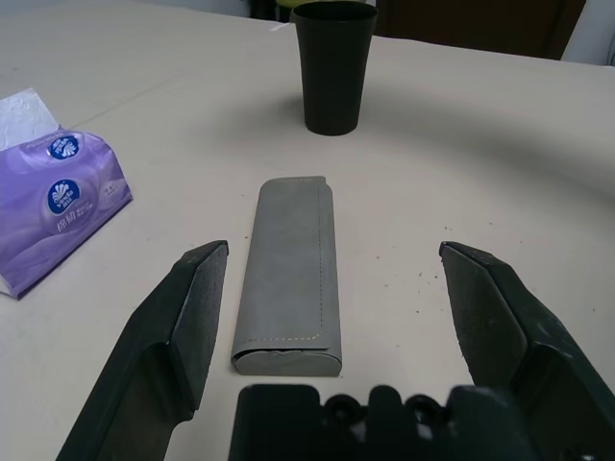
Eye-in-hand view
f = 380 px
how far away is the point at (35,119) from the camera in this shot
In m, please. 0.278 m.
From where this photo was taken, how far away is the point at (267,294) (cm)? 21.5 cm.
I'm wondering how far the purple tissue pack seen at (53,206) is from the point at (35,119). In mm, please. 76 mm.
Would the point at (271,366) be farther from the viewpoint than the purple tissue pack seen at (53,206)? No.
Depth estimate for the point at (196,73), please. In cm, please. 55.9 cm.
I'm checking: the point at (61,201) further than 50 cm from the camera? No.
